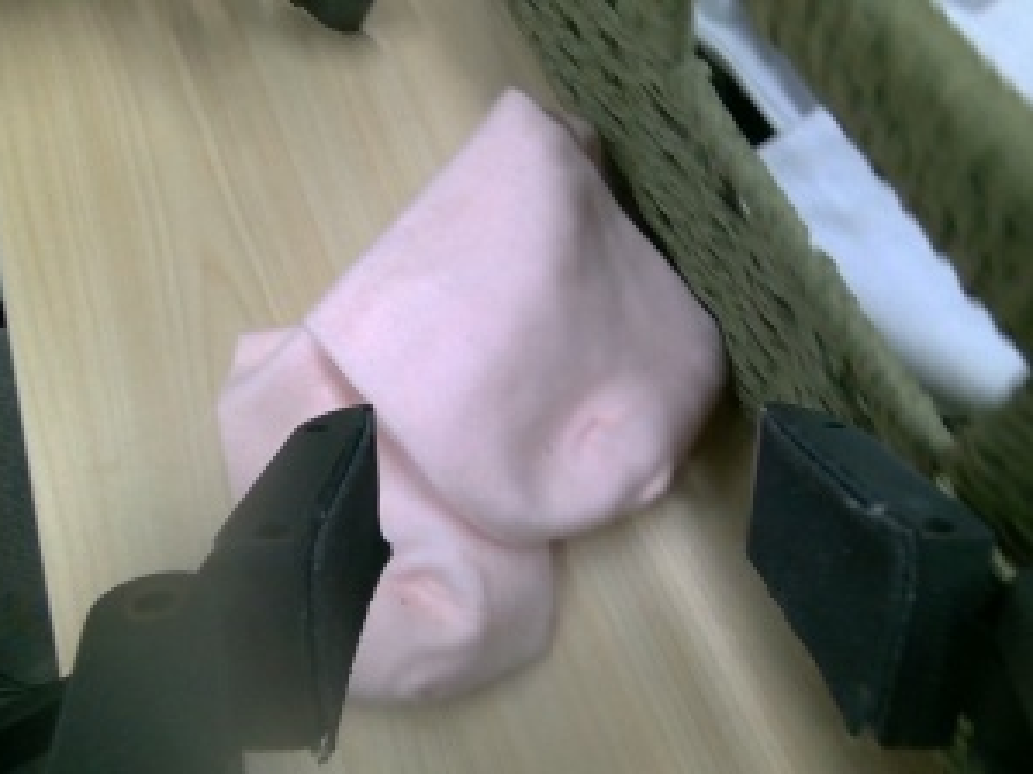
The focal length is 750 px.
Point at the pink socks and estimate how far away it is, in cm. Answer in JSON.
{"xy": [513, 378], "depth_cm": 17.1}
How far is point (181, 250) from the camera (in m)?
0.240
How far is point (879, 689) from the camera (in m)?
0.072
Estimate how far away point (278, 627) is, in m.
0.070
